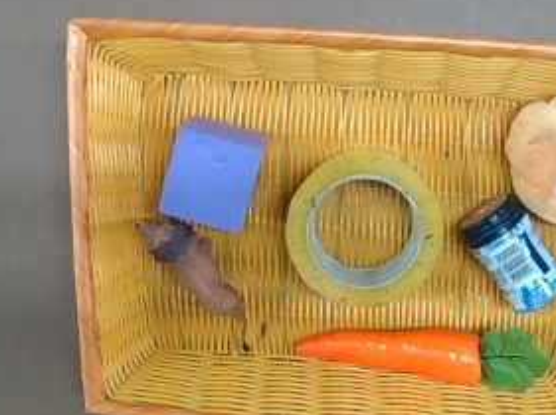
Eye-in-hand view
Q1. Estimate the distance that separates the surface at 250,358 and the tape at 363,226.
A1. 13.8 centimetres

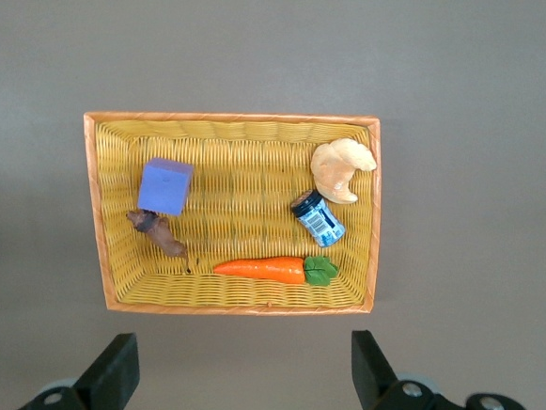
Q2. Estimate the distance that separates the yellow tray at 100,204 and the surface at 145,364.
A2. 29.9 centimetres

